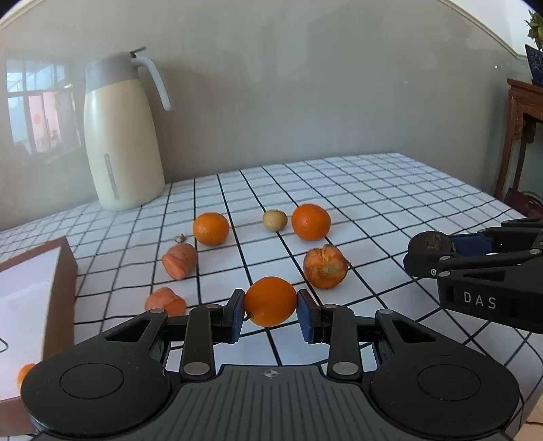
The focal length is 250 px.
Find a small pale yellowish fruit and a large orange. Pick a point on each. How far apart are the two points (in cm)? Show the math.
Small pale yellowish fruit: pixel (274, 219), depth ≈ 28.6 cm
Large orange: pixel (312, 222), depth ≈ 25.7 cm
Difference across the image ≈ 3.8 cm
Depth difference = 28.6 - 25.7 = 2.9 cm
Total distance = √(difference across the image² + depth difference²) = √(3.8² + 2.9²) = 4.8 cm
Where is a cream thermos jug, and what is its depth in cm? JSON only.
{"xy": [123, 155], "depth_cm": 34.0}
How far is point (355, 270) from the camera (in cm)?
22.8
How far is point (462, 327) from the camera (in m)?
0.151
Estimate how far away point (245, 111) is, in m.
0.475
